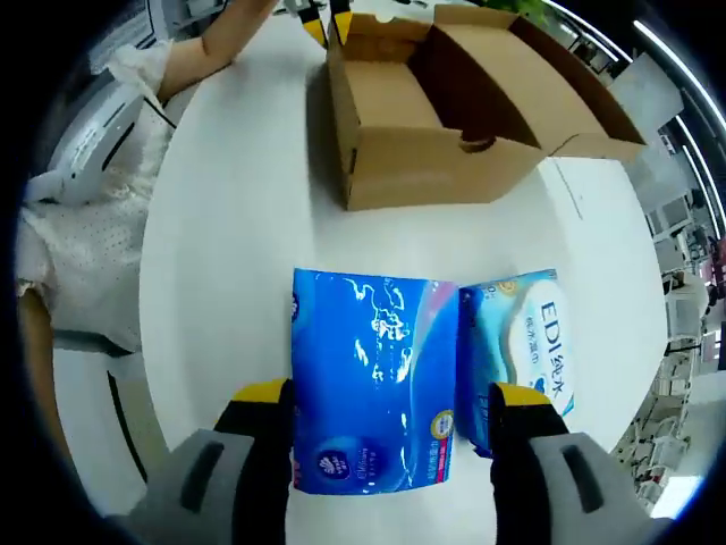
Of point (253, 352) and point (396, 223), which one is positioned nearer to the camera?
point (253, 352)

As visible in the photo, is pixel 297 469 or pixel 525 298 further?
pixel 525 298

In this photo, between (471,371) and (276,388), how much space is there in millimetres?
124

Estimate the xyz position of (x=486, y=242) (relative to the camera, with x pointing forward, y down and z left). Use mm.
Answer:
(220, -34, -103)

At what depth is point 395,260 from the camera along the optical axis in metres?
0.196

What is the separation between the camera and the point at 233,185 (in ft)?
0.604

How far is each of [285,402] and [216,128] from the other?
306mm

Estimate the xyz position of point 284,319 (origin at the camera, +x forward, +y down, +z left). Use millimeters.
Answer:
(167, 32, 74)

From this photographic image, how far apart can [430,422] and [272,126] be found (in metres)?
0.306

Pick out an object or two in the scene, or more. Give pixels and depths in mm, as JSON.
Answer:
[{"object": "lighter blue pack", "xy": [516, 341], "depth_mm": 134}, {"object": "white tabletop", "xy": [227, 250], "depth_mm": 170}, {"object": "blue soft pack", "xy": [369, 392], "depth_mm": 108}]

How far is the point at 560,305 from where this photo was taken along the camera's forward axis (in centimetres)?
15.2

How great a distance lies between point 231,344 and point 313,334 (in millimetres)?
98

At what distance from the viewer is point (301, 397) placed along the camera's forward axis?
0.101m

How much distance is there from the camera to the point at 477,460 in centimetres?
16.3

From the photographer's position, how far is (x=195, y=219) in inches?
6.64

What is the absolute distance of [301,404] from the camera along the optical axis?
3.96 inches

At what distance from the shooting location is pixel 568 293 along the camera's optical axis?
0.766ft
